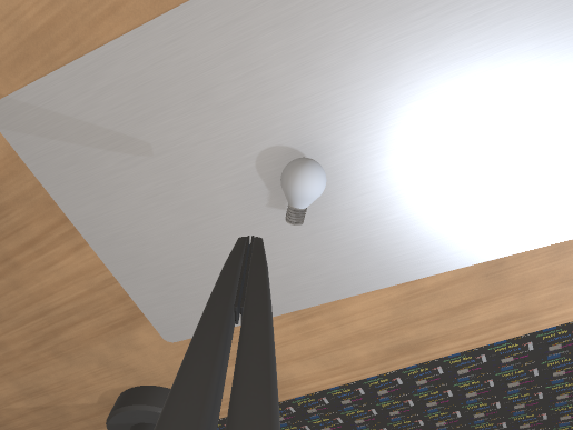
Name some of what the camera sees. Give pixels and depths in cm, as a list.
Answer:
- bulb [302,187]: 15.4 cm

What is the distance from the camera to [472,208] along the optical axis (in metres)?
0.19

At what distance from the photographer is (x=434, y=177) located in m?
0.18

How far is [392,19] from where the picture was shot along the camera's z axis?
0.14 meters

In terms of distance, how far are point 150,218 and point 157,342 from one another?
12.8 centimetres

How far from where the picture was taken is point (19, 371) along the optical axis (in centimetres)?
27.0

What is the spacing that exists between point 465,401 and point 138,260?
1.78m

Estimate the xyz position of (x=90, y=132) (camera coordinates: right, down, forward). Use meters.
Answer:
(-0.118, -0.050, 0.166)

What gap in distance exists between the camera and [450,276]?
0.707 feet

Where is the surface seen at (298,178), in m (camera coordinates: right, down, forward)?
(0.006, -0.020, 0.153)

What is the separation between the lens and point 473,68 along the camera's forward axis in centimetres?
15.2

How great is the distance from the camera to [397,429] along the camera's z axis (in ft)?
5.02

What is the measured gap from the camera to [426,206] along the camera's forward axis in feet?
0.62
